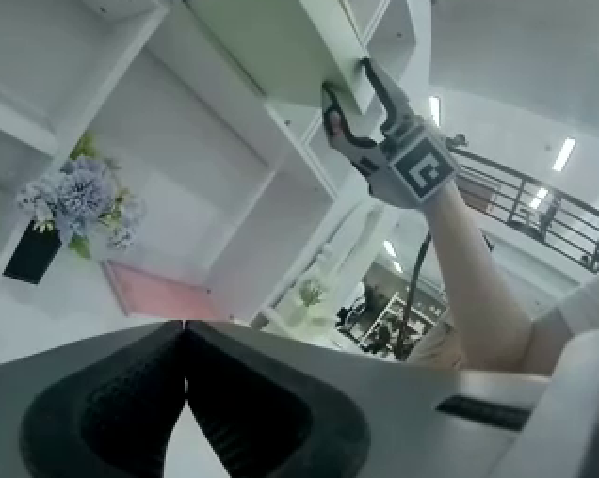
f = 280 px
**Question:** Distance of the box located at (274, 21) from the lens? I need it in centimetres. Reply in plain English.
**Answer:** The camera is 26.8 cm from the box located at (274, 21).

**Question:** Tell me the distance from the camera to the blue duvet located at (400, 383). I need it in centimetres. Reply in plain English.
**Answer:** I don't see any blue duvet in this image.

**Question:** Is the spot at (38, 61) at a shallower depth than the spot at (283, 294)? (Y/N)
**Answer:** Y

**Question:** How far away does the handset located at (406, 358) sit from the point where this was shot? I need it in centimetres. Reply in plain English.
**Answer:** I can't find the handset in this picture.

